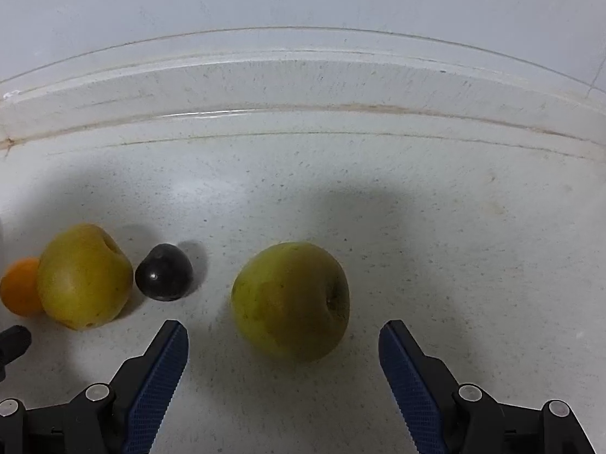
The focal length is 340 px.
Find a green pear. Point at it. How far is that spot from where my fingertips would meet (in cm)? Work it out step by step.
Where the fingertips would meet: at (285, 326), depth ≈ 12.9 cm
Green pear: at (292, 300), depth ≈ 11.5 cm
Forward = object depth - fingertip depth = 11.5 - 12.9 = -1.4 cm
Right of the fingertips ≈ 0.2 cm
Down from the fingertips ≈ -1.4 cm
Distance = √(forward² + right² + down²) = √((-1.4)² + 0.2² + (-1.4)²) = 2.0 cm
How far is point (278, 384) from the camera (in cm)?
14.0
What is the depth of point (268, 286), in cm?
11.8
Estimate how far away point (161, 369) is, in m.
0.09
